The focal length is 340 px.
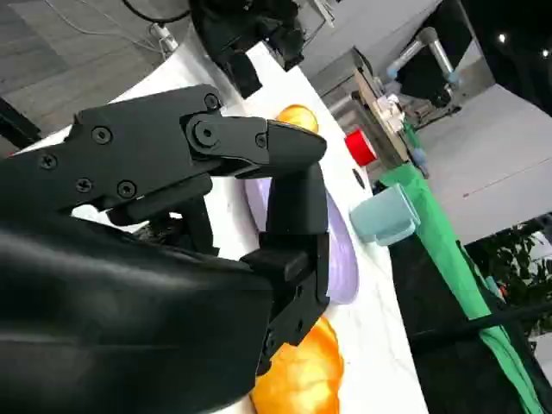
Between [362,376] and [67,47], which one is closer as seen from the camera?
[362,376]

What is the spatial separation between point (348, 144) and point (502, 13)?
310.8 cm

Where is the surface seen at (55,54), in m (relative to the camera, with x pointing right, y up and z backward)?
(-0.771, 0.545, -1.170)

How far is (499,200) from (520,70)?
1503mm

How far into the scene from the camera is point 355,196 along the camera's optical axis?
2.276ft

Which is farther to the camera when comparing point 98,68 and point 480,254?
point 480,254

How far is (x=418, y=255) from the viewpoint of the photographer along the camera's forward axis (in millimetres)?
942

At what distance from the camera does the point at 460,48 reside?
2356mm

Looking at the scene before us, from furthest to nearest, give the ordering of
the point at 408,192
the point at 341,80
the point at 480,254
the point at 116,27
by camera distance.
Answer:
1. the point at 480,254
2. the point at 341,80
3. the point at 116,27
4. the point at 408,192

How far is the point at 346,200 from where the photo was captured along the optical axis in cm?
62.0

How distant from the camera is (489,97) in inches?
117.27

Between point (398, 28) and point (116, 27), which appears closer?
point (116, 27)

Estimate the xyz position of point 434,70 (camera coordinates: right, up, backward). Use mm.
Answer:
(1121, 994, -2377)

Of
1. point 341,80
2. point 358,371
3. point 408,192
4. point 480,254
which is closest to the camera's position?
point 358,371

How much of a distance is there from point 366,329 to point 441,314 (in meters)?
0.501

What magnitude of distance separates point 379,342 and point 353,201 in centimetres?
29.5

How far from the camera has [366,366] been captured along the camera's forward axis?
0.366 m

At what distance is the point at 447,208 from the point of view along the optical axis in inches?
98.02

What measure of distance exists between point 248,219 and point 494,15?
365.4cm

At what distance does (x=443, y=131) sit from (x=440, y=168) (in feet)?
1.586

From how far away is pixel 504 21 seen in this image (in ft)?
9.563

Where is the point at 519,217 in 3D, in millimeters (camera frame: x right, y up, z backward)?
(1803, -56, -2478)

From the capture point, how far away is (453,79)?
225.9 cm
